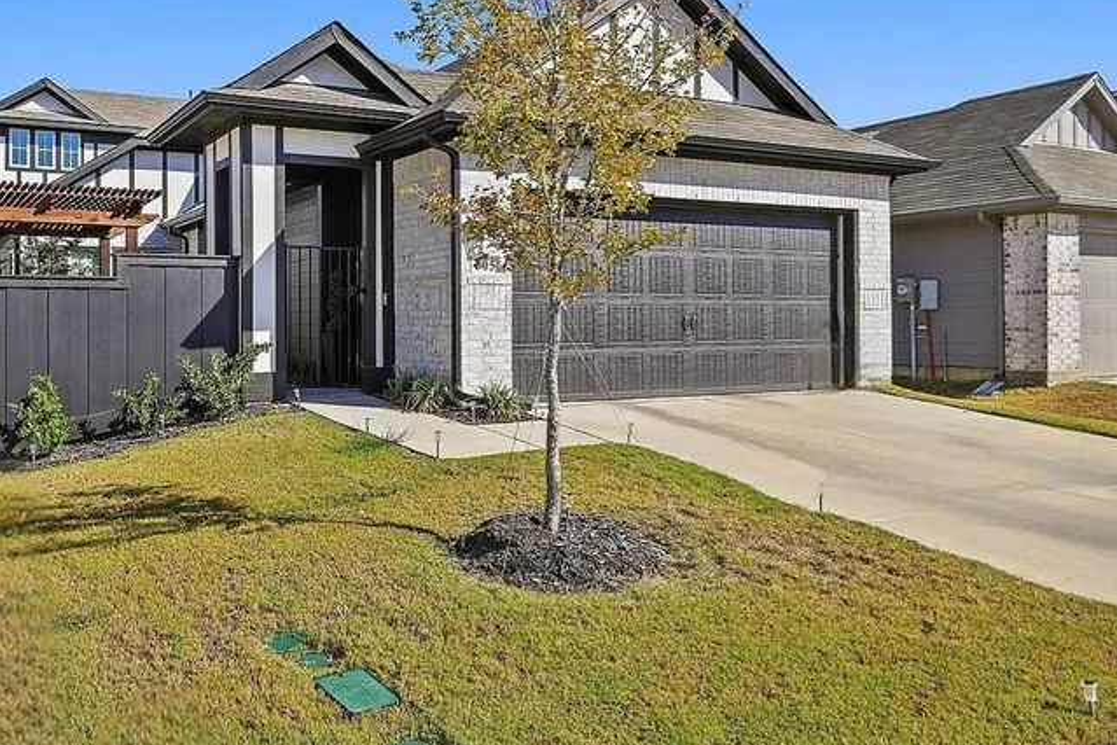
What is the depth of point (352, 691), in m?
4.41
